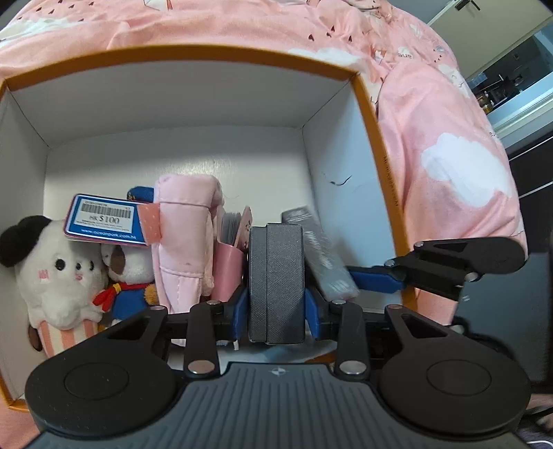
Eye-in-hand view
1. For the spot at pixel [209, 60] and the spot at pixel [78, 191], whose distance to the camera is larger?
The spot at pixel [78, 191], by depth.
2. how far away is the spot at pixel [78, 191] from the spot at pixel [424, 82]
Approximately 55 cm.
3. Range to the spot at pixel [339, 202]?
That's 25 cm.
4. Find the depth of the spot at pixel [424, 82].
Depth: 36 cm.
